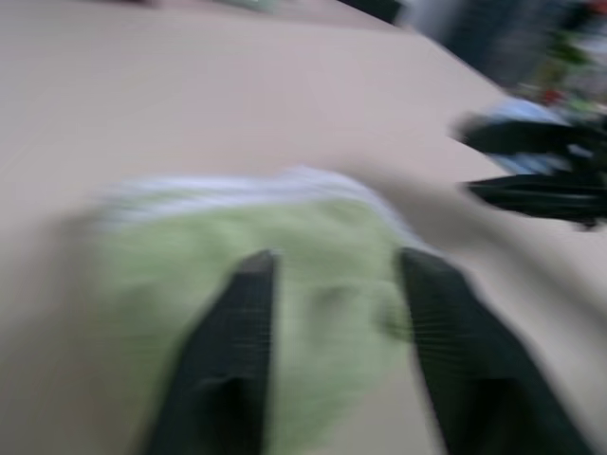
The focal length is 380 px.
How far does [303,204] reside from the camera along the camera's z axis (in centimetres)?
19.2

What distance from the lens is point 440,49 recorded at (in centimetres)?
74.6

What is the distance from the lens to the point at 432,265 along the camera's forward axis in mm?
89

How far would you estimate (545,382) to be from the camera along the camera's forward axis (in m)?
0.065

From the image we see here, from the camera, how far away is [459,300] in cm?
7.5

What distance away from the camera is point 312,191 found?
0.663 feet

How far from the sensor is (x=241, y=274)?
3.37 inches

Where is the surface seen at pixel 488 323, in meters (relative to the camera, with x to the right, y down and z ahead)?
(0.035, 0.018, 0.071)

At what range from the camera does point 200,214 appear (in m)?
0.164

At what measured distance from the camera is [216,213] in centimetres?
16.7

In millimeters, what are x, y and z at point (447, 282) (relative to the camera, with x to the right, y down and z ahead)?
(31, 12, 81)

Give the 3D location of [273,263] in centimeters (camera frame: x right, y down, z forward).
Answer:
(-0.8, 0.9, 9.6)
